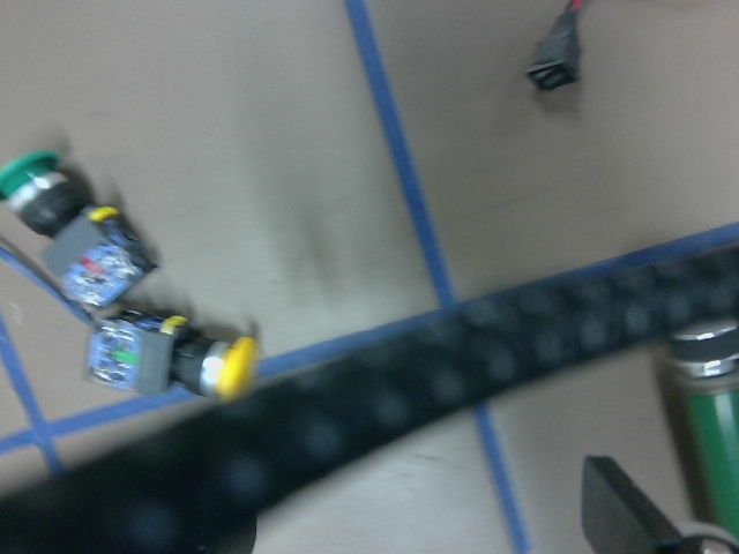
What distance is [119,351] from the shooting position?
0.266 m

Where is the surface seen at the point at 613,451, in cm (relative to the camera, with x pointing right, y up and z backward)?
(13.7, -9.8, -30.4)

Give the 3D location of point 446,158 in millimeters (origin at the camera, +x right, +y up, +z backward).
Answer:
(39, 64, -286)

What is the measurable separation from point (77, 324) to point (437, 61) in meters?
0.242

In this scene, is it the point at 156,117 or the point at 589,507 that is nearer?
the point at 589,507

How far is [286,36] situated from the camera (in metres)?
0.276

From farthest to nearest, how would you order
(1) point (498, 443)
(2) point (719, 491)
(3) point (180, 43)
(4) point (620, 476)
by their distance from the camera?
(1) point (498, 443) > (3) point (180, 43) > (2) point (719, 491) > (4) point (620, 476)

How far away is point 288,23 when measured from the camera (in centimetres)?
27.5

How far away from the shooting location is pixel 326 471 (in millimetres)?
204

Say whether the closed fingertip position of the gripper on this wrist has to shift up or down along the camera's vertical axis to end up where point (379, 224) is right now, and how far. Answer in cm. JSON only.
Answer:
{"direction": "up", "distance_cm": 8.7}

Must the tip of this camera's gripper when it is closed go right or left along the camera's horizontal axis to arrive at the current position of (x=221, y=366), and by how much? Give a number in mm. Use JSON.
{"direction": "left", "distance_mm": 87}

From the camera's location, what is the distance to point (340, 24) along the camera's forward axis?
0.903 ft

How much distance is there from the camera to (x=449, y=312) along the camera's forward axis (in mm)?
297

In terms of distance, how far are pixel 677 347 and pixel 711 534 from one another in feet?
0.487

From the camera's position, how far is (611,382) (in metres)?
0.299

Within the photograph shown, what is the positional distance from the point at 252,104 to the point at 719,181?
9.98 inches

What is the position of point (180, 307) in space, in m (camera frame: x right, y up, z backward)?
(-0.106, -0.016, -0.296)

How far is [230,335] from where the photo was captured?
299mm

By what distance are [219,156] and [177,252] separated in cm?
5.7

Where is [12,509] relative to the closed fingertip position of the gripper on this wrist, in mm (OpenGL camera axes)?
(-108, -4, 19)

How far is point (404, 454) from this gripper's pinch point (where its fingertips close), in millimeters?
156

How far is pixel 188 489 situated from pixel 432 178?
7.57 inches

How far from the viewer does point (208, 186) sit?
28.7cm

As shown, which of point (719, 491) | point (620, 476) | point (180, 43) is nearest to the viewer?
point (620, 476)

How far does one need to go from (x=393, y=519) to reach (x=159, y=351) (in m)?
0.166

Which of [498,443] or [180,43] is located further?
[498,443]

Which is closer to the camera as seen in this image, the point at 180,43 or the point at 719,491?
the point at 719,491
